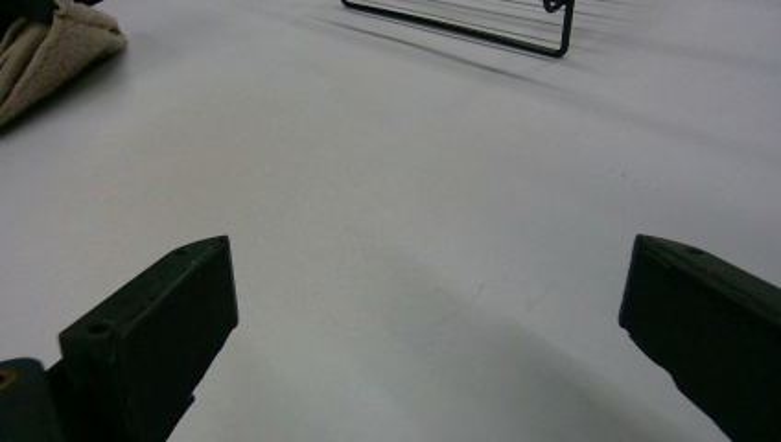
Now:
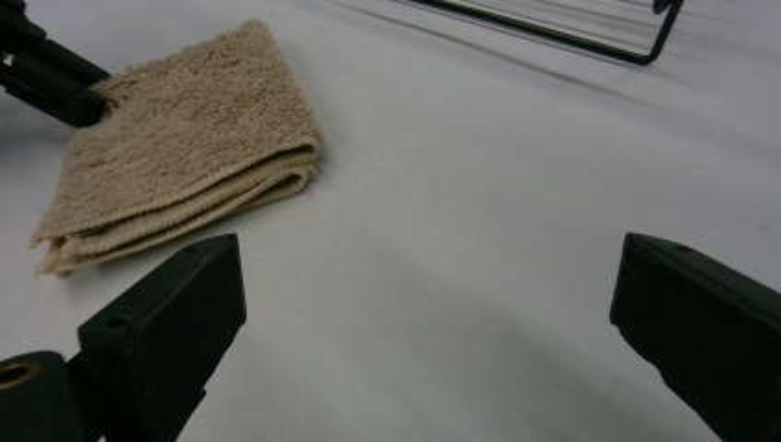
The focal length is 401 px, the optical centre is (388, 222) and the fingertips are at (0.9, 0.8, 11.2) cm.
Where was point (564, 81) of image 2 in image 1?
[490, 72]
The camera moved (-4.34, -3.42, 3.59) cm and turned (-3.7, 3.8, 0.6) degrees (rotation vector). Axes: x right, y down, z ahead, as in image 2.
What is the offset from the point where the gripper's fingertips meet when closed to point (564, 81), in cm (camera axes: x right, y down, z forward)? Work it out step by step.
In image 1: (490, 72)
Lens distortion: small
Corrected for the turn = (490, 72) rotated by (3.7, -3.8, -0.6) degrees = (463, 43)
Shift in x = 463 - 564 = -101 px
Pixels from centre = 463 - 388 = 75 px
Depth = (focal length * move right - pixels from centre * move ahead) / shift = (401 * (-4.34) - 75 * 3.59) / (-101) = (-1740.34 - 269.25) / (-101) = -2009.59 / (-101) = 19.9 cm
Right of the camera = (x - centre x) * depth / focal length = (564 - 388) * 19.9 / 401 = 8.7 cm
Down from the camera = (y - centre y) * depth / focal length = (81 - 222) * 19.9 / 401 = -7.0 cm
From the fingertips = (right, down, depth) - fingertips = (8.7, -7.0, 19.9) - (0.9, 0.8, 11.2) = (7.8, -7.8, 8.7) cm
Would closing now pinch that exact spot? no
